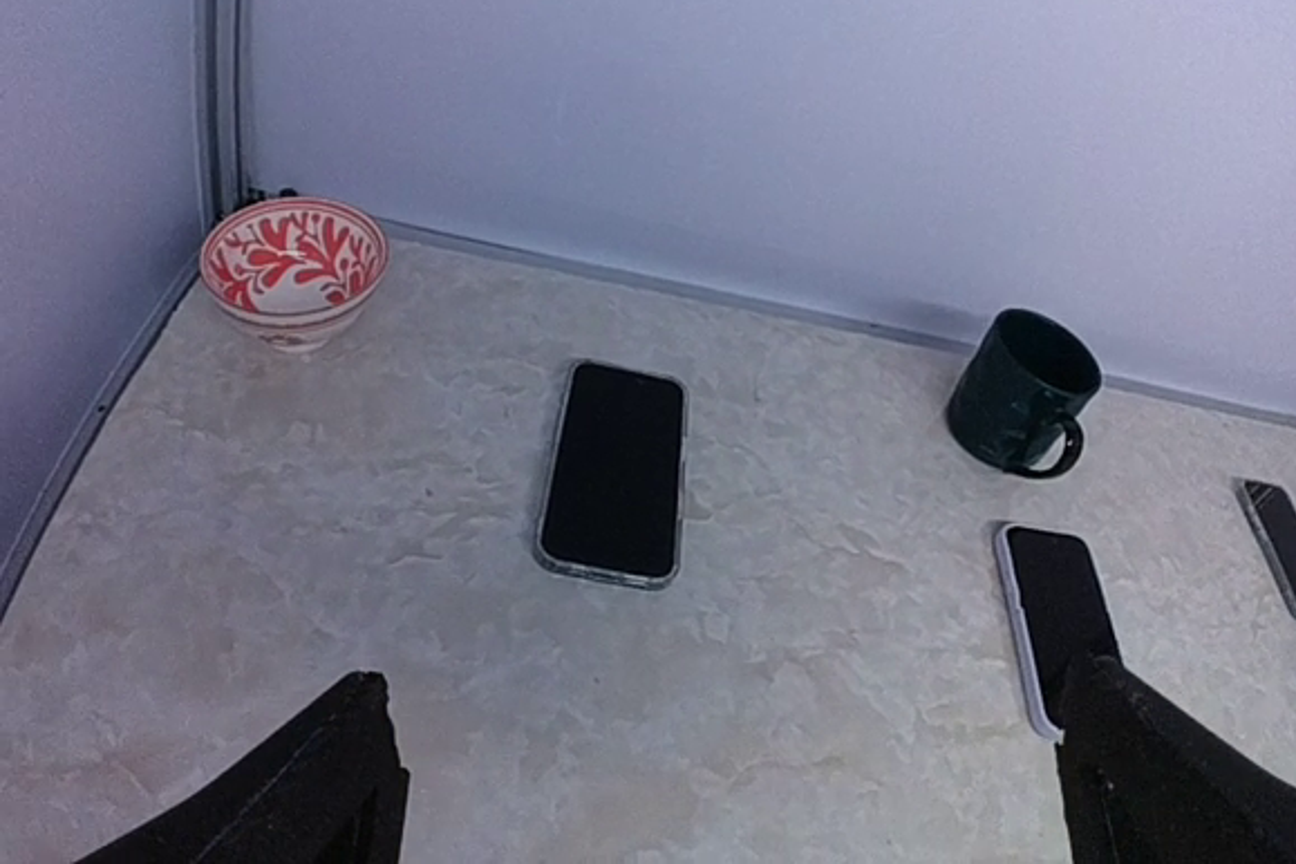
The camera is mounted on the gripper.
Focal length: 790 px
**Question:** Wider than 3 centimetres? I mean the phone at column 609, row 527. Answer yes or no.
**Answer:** Yes

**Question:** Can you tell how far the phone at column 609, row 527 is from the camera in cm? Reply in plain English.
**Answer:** I'd estimate 40.1 centimetres.

